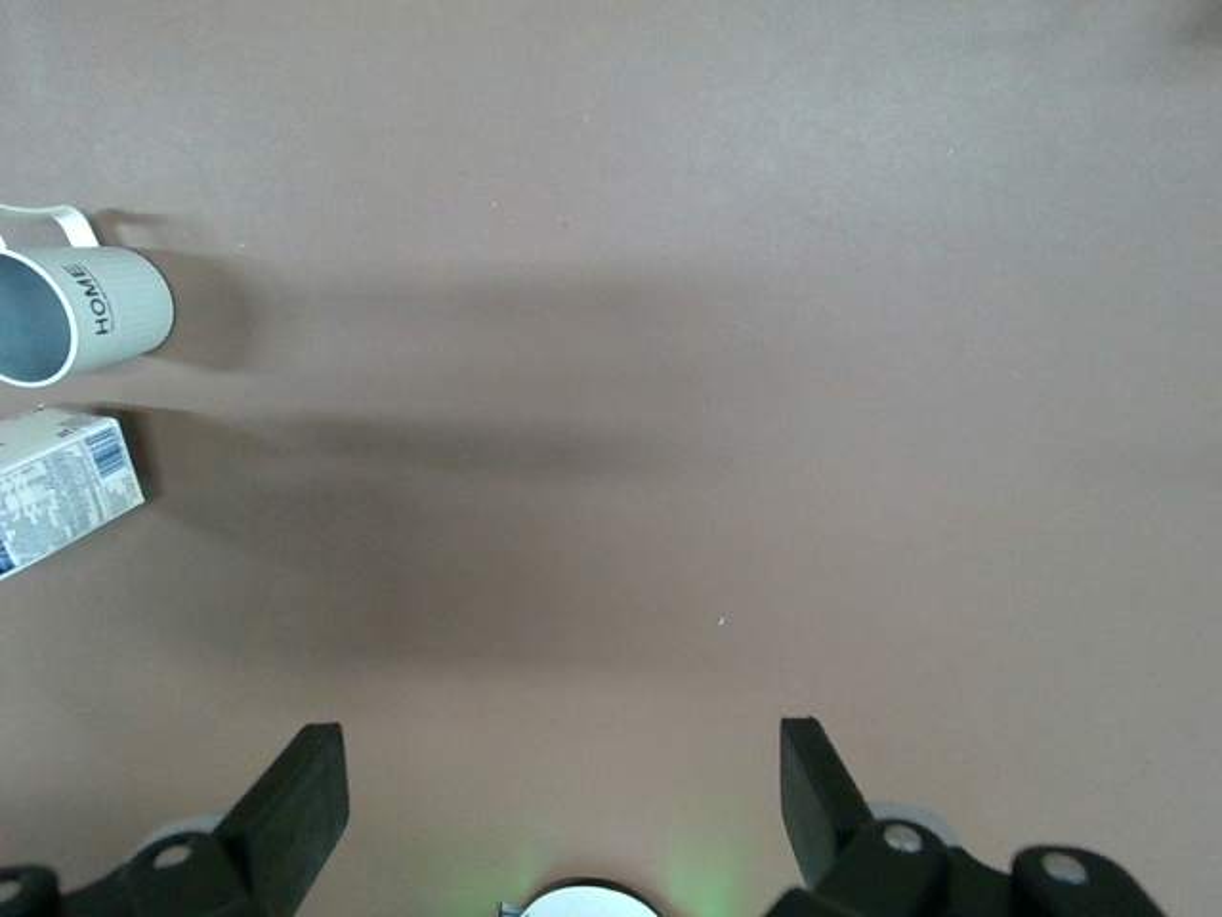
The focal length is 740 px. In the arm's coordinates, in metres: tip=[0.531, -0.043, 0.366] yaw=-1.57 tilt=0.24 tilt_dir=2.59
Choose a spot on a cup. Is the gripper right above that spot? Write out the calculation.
Cup: pixel (86, 306)
Spot straight below the gripper: (663, 379)
Gap right in the image: about -0.348 m
Gap up in the image: about 0.059 m
Image right, in the arm's axes = (cos(yaw), sin(yaw)) = (cos(-1.57), sin(-1.57)) = (0.001, -1.000)
Image up, in the arm's axes = (-sin(yaw), cos(yaw)) = (1.000, 0.001)
Move = gap right * image right + gap up * image up = -0.348 * (0.001, -1.000) + 0.059 * (1.000, 0.001) = (0.059, 0.348) m
Goal = tip + move = (0.531, -0.043) + (0.059, 0.348) = (0.590, 0.305) m
Length of the move = sqrt(0.059^2 + 0.348^2) = 0.353 m
Lined up (within 0.02 m)? 0.353 >= 0.02, so no
